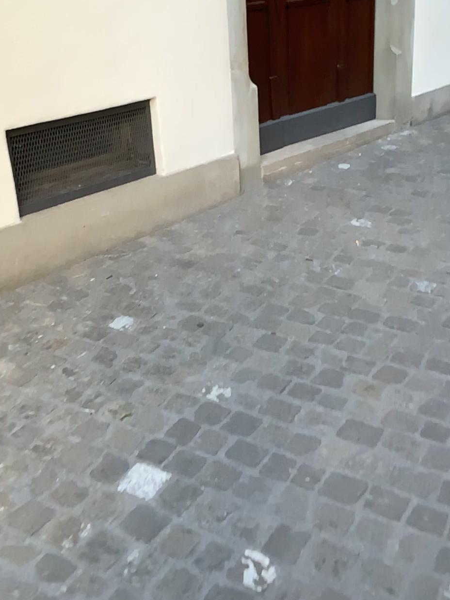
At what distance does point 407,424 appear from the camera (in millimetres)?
2176

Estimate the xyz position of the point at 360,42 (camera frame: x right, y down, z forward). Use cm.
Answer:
(86, -163, 476)

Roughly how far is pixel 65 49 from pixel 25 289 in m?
0.96

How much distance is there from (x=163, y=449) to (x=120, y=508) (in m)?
0.24

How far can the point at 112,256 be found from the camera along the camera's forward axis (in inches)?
131

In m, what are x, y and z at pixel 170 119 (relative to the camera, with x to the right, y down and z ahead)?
(-0.25, -0.84, 3.53)

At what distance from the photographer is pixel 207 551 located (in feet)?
5.86

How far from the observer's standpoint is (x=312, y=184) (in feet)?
13.6

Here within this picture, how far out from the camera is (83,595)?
1695 mm

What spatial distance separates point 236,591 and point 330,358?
98 centimetres

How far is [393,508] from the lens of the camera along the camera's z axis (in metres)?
1.88

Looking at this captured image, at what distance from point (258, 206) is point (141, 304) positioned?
3.77 ft

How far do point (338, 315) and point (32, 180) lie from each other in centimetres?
133

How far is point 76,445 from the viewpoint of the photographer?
2151 millimetres

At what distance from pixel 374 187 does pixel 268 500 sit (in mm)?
2453

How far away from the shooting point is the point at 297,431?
2162 millimetres

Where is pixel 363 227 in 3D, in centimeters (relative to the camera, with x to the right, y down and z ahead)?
(64, -33, 352)

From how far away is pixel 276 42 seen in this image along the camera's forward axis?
418cm
